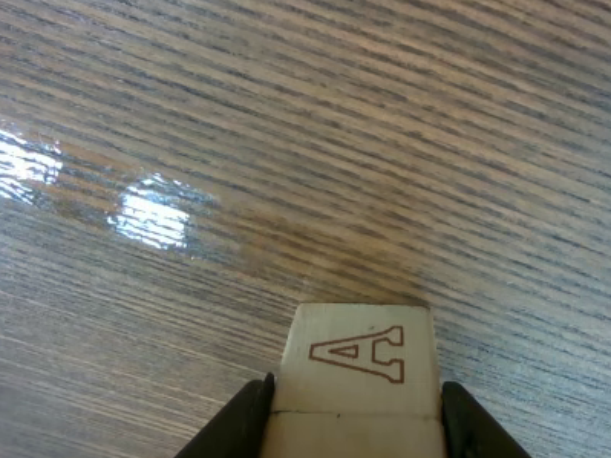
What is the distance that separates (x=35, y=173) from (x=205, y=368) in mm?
58

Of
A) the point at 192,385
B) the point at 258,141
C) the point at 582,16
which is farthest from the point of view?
the point at 192,385

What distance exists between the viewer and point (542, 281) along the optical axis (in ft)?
0.324

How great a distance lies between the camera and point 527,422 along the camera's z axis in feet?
0.390

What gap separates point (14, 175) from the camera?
0.107 m

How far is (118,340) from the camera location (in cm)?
12.6

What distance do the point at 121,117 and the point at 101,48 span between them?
1.2cm

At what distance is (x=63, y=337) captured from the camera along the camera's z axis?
0.423 ft

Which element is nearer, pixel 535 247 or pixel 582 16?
pixel 582 16

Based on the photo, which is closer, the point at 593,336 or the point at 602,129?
the point at 602,129

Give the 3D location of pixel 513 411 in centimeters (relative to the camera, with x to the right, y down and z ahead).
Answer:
(5.1, 4.5, 11.8)

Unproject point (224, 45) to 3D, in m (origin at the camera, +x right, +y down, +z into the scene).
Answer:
(-0.014, -0.032, 0.087)

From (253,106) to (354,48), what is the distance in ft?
0.069

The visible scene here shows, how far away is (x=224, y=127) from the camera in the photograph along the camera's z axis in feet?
0.310

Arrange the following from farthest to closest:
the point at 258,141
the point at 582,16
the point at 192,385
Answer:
the point at 192,385 → the point at 258,141 → the point at 582,16

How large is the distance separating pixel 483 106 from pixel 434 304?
44 mm

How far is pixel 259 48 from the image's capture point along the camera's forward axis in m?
0.086

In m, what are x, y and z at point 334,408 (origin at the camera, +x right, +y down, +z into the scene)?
(0.005, 0.030, 0.084)

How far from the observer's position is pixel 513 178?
0.089 m

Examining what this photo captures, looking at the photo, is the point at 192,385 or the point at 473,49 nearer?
the point at 473,49

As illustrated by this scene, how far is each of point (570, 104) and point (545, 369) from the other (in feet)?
0.204

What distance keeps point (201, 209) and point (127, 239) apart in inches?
0.76

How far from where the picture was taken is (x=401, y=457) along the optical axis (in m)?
0.075
